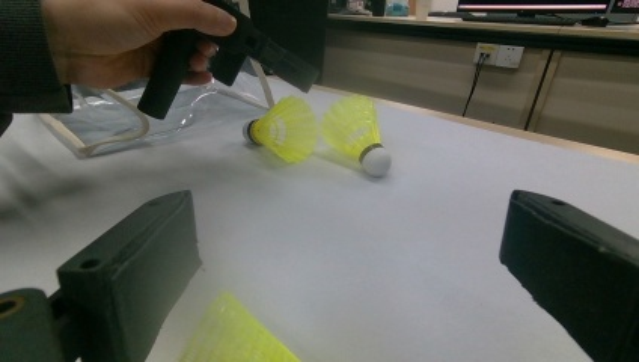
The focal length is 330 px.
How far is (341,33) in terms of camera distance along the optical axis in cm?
175.0

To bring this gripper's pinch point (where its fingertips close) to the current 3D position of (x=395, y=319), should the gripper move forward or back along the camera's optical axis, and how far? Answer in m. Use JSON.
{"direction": "forward", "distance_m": 0.057}

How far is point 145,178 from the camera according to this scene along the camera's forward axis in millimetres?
295

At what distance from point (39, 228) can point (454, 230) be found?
0.971 ft

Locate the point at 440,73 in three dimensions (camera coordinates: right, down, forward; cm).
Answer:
(56.0, -49.4, 150.4)

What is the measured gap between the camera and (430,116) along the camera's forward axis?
45.8cm

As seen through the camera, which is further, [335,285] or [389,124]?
[389,124]

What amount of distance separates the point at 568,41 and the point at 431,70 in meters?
0.513

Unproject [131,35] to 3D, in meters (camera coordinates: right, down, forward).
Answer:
(-0.127, -0.098, 0.221)

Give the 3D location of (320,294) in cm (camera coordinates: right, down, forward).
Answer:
(0.1, 6.4, 18.3)

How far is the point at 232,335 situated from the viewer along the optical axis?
0.160 m

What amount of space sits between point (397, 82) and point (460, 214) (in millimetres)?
1526

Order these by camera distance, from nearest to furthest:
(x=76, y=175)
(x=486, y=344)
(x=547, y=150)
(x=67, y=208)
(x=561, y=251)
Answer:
(x=561, y=251), (x=486, y=344), (x=67, y=208), (x=76, y=175), (x=547, y=150)

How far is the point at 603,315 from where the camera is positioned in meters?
0.064

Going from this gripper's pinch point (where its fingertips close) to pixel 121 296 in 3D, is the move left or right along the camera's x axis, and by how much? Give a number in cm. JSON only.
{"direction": "left", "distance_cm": 4.2}

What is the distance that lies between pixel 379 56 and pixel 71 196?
1619 mm

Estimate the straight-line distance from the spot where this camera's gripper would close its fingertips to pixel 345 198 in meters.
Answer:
0.161

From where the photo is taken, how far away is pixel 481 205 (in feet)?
0.872

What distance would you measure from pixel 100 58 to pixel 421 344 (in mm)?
278

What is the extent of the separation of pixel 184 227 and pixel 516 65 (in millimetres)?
1534

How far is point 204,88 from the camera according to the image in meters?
0.565

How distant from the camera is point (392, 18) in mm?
1538

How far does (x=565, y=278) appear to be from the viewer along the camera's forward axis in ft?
0.237

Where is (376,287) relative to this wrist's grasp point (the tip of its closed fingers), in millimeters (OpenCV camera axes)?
(24, 55, 76)

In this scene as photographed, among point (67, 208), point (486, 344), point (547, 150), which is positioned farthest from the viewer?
point (547, 150)

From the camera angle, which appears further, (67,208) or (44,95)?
(67,208)

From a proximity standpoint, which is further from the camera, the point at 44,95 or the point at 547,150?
the point at 547,150
